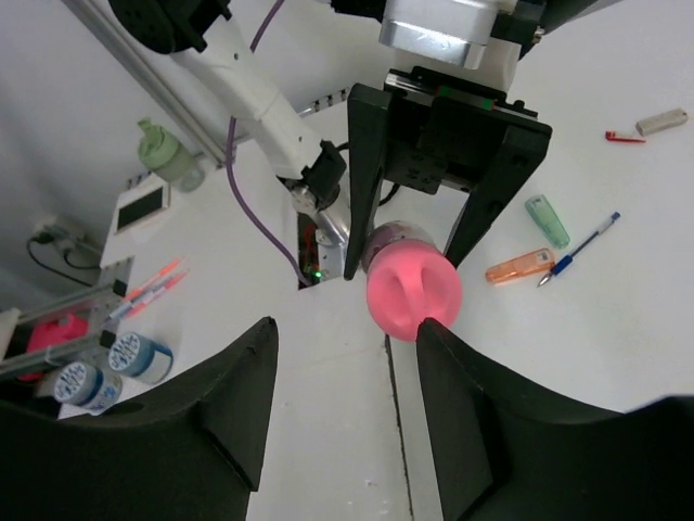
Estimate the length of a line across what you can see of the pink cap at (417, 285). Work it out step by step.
True size ≈ 4.0 cm
Endpoints: (369, 305), (456, 270)
Size in pixels = √((456 − 369)² + (305 − 270)²) = 94 px
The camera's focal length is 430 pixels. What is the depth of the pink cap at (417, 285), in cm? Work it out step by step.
Depth = focal length × true size ÷ size in pixels = 430 × 4.0 ÷ 94 = 18.3 cm
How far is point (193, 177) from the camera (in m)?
0.893
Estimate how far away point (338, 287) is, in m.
0.642
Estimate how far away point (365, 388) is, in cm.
54.9
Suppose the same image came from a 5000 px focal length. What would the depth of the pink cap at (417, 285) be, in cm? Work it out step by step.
Depth = focal length × true size ÷ size in pixels = 5000 × 4.0 ÷ 94 = 212.8 cm
